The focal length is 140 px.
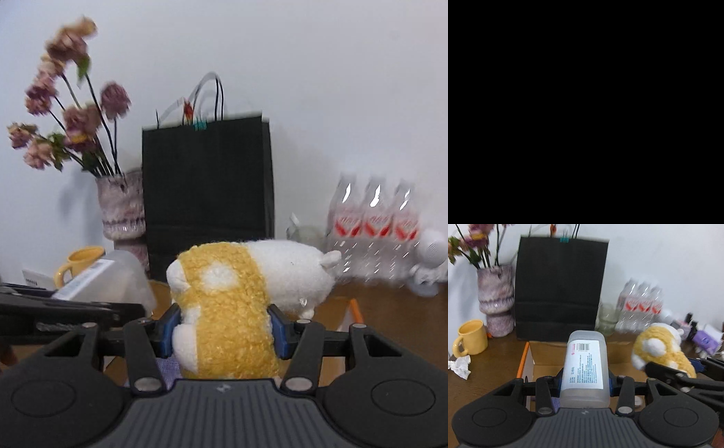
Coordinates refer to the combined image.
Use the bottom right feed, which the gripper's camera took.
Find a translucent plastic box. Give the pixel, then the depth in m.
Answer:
[585,370], 0.103 m

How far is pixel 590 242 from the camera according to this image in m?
0.31

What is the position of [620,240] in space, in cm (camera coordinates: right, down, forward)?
(12.6, -35.1, 40.5)

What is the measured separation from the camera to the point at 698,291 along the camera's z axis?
1.797 feet

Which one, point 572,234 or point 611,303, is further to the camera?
point 611,303

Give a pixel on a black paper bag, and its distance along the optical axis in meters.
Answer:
(560, 291), 0.372 meters

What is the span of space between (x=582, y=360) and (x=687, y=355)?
58.1cm

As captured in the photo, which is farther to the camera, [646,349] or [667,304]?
[667,304]

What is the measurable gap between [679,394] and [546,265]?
1.280ft

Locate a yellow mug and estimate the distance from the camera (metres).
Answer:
(471, 341), 0.289 metres

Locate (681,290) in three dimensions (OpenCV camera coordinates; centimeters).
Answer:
(48.6, -22.9, 54.0)

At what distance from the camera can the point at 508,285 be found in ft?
1.17

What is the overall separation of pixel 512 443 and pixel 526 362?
0.24 metres

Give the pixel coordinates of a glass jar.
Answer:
(607,319)

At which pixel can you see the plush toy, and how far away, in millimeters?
(659,352), 133 millimeters

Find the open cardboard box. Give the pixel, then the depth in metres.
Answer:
(548, 359), 0.330 metres

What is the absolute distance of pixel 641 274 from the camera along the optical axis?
0.48m

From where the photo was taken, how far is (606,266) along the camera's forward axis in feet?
1.49

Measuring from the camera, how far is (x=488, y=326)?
387 mm

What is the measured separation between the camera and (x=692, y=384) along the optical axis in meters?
0.08

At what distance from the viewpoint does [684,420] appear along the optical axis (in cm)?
4.2

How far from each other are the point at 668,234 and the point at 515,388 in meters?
0.70

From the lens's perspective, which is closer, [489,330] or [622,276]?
[489,330]
